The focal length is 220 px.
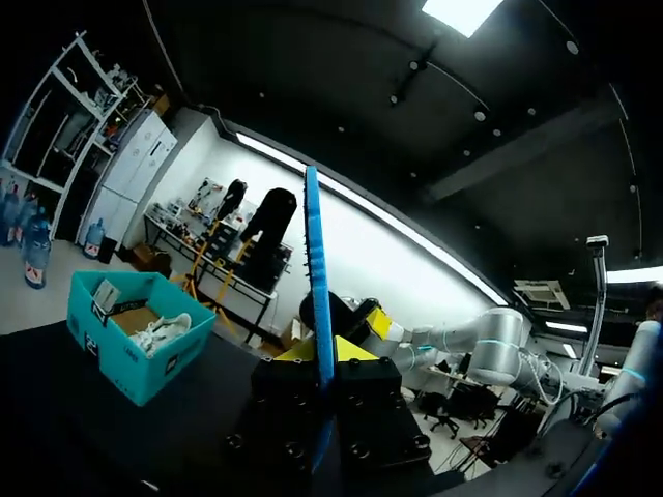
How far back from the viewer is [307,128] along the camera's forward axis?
308.6cm

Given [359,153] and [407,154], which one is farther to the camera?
[359,153]

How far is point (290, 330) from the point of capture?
274.8 cm

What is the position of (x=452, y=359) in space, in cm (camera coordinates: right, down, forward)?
(237.6, 205.1, 339.6)

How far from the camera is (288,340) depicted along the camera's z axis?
8.391 feet

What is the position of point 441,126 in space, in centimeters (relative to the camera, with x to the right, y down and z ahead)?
(128.5, -145.7, 195.3)

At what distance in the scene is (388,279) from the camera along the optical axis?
3420mm

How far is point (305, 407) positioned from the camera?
0.07m

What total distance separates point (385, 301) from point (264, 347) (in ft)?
6.58

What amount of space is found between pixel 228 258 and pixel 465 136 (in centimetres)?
332.0

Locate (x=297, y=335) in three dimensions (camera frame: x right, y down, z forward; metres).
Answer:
(-0.391, 1.013, 2.552)

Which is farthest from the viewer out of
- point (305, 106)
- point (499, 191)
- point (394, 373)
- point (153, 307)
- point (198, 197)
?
point (198, 197)

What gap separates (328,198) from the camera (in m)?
3.41

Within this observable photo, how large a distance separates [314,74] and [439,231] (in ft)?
10.06

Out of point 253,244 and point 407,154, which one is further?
point 407,154

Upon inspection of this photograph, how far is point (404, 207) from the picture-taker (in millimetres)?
3264

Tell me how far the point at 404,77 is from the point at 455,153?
1.16m

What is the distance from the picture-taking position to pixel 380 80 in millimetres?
1785

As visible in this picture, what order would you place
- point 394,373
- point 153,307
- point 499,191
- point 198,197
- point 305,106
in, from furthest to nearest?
point 198,197, point 305,106, point 499,191, point 153,307, point 394,373

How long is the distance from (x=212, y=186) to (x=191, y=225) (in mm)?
728

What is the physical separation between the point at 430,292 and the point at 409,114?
9.389 feet

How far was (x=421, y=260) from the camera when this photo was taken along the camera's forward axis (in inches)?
139.47

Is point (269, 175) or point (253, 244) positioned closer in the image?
point (253, 244)
